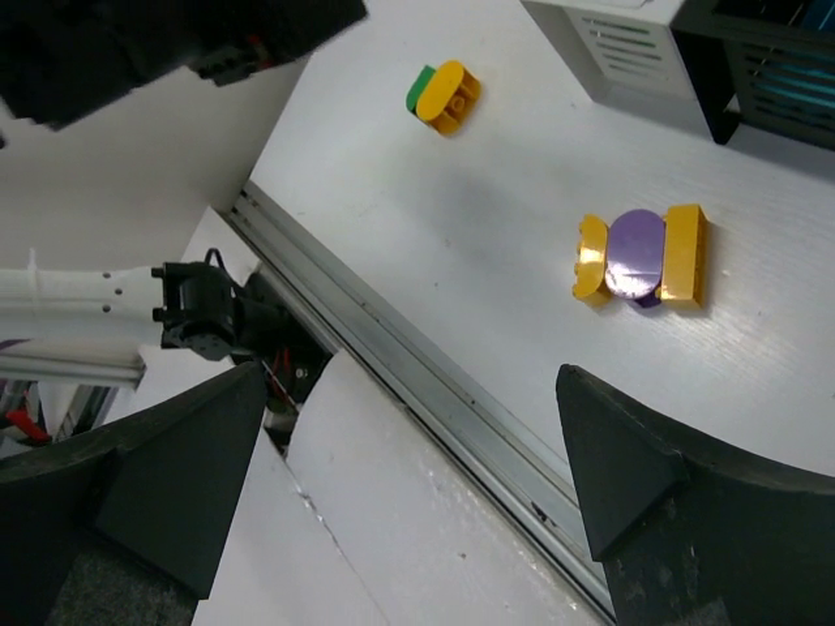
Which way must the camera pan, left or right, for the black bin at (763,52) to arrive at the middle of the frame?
Right
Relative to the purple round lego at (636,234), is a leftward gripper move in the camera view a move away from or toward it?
Away from
